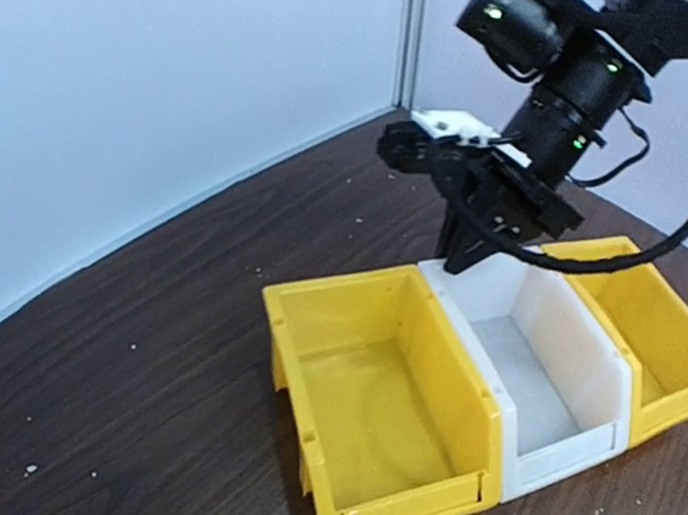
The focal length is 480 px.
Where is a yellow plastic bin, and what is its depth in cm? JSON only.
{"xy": [395, 409], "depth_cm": 36.6}
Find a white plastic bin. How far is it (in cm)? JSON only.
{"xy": [556, 373], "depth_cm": 36.4}
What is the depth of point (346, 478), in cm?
32.7
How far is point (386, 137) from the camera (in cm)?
27.5
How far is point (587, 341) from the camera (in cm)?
32.4
